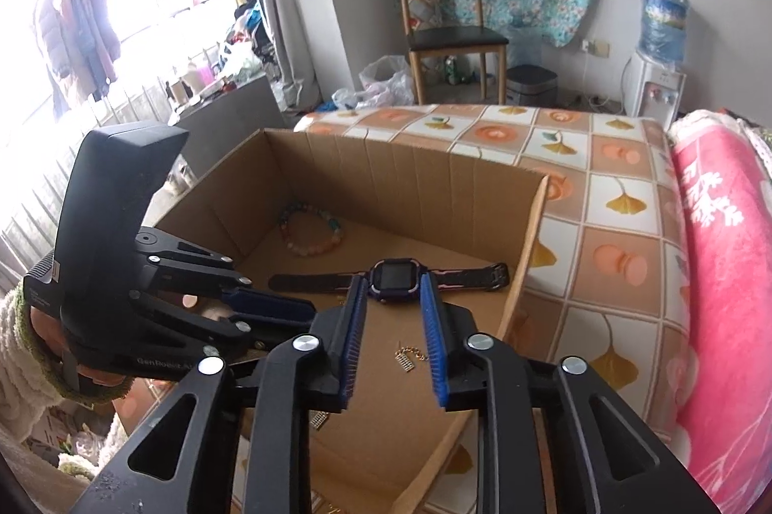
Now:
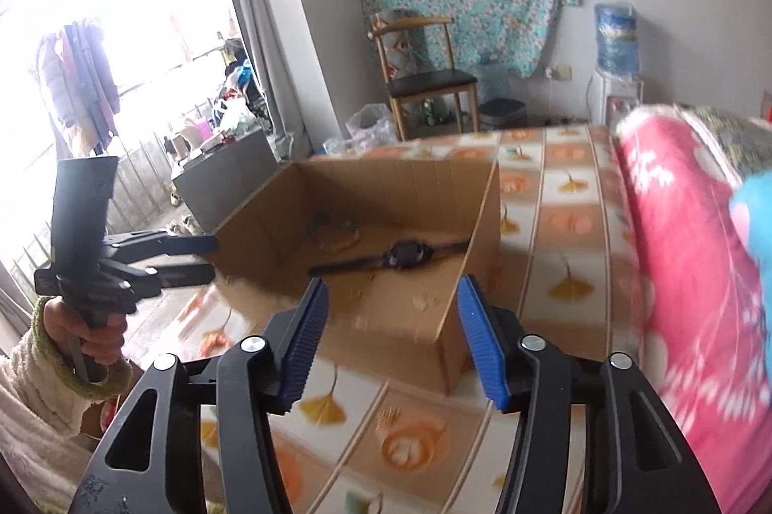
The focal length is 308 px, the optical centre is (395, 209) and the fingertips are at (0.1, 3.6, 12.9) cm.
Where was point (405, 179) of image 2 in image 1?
[404, 175]
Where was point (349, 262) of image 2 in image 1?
[319, 278]
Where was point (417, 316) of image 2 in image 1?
[400, 377]
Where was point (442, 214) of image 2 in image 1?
[453, 231]
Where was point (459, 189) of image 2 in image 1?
[482, 201]
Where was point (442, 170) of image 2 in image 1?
[461, 169]
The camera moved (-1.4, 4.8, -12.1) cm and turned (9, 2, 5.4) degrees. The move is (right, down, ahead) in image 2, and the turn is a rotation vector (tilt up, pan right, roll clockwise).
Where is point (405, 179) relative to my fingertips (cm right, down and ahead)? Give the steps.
In image 1: (404, 175)
Lens distortion: small
Without the rotation = (404, 175) rotated by (-9, -2, -5.4) degrees = (392, 223)
Disparity in y = 223 - 179 = 44 px
Pixels from centre = 223 - 209 = 14 px
Depth = (focal length * move down - pixels from centre * move ahead) / disparity = (308 * 4.8 - 14 * (-12.1)) / 44 = (1478.4 - (-169.4)) / 44 = 1647.8 / 44 = 37.4 cm
Right of the camera = (x - centre x) * depth / focal length = (405 - 395) * 37.4 / 308 = 1.2 cm
Down from the camera = (y - centre y) * depth / focal length = (179 - 209) * 37.4 / 308 = -3.6 cm
Offset = (right, down, depth) - fingertips = (1.2, -3.6, 37.4) - (0.1, 3.6, 12.9) = (1.1, -7.2, 24.5) cm
Would closing now pinch that exact spot? no
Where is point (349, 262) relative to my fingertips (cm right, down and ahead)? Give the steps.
In image 1: (319, 278)
Lens distortion: small
Without the rotation = (319, 278) rotated by (-9, -2, -5.4) degrees = (313, 340)
Disparity in y = 340 - 262 = 78 px
Pixels from centre = 340 - 209 = 131 px
Depth = (focal length * move down - pixels from centre * move ahead) / disparity = (308 * 4.8 - 131 * (-12.1)) / 78 = (1478.4 - (-1585.1)) / 78 = 3063.5 / 78 = 39.3 cm
Right of the camera: about -6.0 cm
Down from the camera: about 6.9 cm
Offset = (right, down, depth) - fingertips = (-6.0, 6.9, 39.3) - (0.1, 3.6, 12.9) = (-6.1, 3.3, 26.4) cm
Would closing now pinch that exact spot? no
